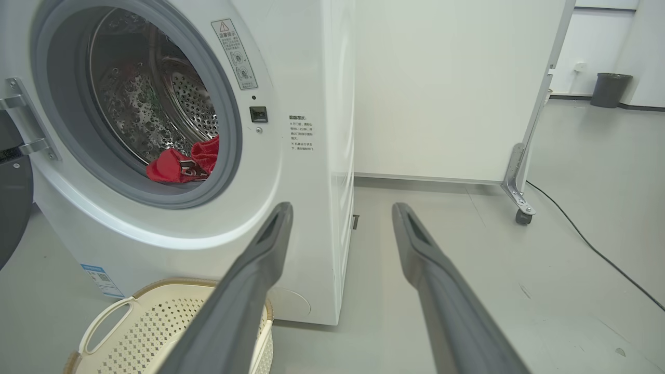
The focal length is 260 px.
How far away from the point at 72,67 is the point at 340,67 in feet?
1.295

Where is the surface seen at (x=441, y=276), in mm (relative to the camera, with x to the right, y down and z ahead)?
(31, 26, 71)

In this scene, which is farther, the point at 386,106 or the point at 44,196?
the point at 386,106

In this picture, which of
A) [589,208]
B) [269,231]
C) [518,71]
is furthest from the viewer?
[589,208]

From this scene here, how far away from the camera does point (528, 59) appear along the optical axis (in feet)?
2.279

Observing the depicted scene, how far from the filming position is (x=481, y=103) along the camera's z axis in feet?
2.553

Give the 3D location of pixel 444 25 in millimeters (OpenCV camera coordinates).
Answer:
(309, -433, 685)

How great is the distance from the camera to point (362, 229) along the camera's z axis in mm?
798

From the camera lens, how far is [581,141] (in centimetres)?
141.2

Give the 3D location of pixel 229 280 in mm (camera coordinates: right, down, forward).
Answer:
(-26, 25, 66)

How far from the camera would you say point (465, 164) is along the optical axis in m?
0.894

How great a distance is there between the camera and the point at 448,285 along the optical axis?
68mm

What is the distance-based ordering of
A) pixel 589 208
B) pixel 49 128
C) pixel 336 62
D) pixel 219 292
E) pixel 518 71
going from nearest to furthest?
pixel 219 292, pixel 336 62, pixel 49 128, pixel 518 71, pixel 589 208

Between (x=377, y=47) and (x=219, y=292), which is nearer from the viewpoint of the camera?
(x=219, y=292)

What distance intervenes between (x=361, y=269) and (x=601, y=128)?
2018 mm

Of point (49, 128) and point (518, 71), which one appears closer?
point (49, 128)

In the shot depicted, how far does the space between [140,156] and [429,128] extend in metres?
0.790

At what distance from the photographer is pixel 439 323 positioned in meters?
0.062

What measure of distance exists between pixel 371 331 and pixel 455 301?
1.733ft

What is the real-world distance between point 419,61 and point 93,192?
2.711ft

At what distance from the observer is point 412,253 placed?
82 millimetres

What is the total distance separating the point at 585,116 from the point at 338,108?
244.8 cm

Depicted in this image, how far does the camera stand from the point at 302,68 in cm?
26.8
